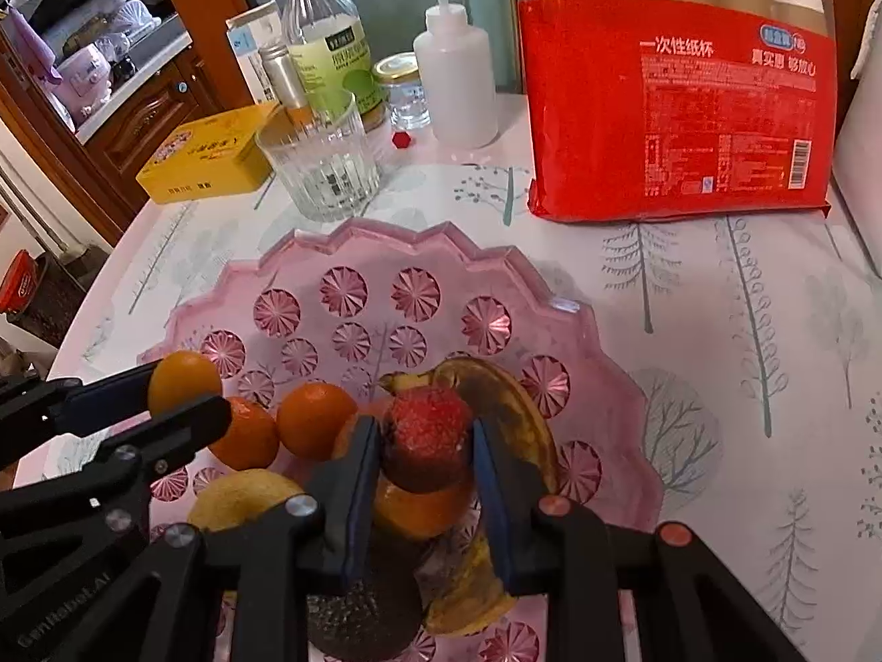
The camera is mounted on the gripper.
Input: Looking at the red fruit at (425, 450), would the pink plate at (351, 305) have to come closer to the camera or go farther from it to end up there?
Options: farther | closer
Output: closer
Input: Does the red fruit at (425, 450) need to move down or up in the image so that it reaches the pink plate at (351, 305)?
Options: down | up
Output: up
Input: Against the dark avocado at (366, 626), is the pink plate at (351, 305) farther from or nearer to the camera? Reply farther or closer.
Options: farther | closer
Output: farther
